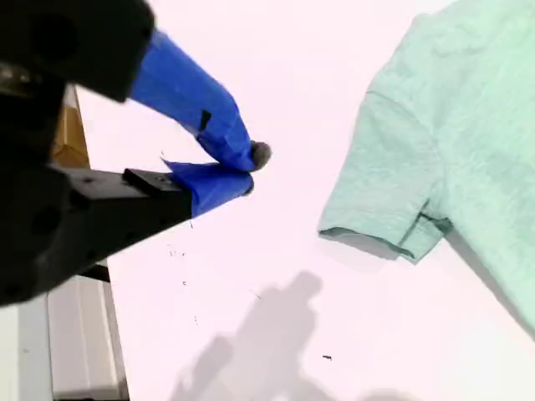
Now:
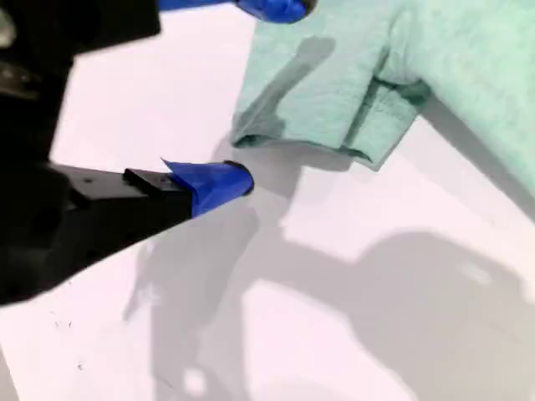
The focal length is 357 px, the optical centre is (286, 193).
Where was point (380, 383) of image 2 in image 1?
[408, 296]
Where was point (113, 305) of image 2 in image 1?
[212, 239]
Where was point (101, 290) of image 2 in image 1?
[206, 228]
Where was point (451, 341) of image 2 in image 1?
[463, 272]
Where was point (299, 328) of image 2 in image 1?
[359, 261]
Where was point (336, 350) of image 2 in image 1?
[382, 276]
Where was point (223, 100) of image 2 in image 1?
[347, 118]
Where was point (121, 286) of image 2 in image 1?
[224, 226]
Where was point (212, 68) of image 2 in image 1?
[345, 99]
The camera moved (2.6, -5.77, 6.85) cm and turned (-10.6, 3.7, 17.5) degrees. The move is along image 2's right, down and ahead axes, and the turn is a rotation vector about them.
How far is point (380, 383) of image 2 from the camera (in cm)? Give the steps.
In image 1: (408, 296)
Lens distortion: too large to triangulate
Estimated depth ~ 10.7 cm
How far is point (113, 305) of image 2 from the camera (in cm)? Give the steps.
In image 1: (212, 239)
Lens distortion: too large to triangulate
Estimated depth ~ 19.0 cm
